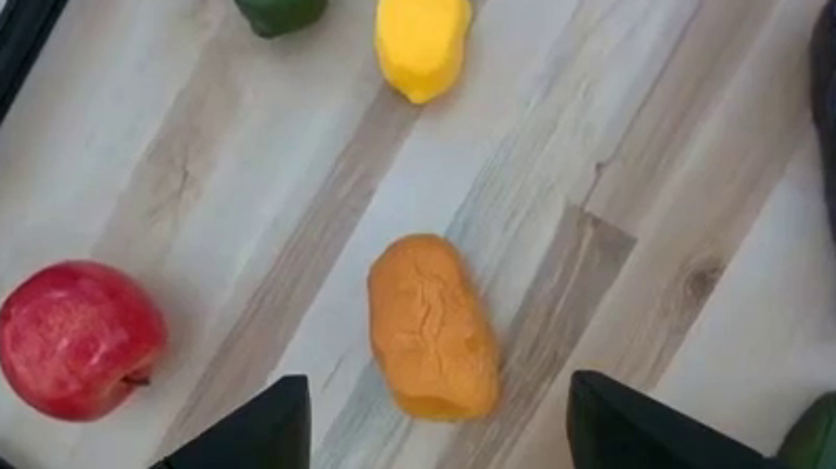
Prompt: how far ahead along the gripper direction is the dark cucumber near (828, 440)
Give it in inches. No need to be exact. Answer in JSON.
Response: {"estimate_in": 7}

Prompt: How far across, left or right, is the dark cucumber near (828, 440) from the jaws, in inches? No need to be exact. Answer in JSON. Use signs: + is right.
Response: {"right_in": 8}

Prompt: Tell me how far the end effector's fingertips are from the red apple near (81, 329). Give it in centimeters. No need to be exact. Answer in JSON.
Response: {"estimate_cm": 27}

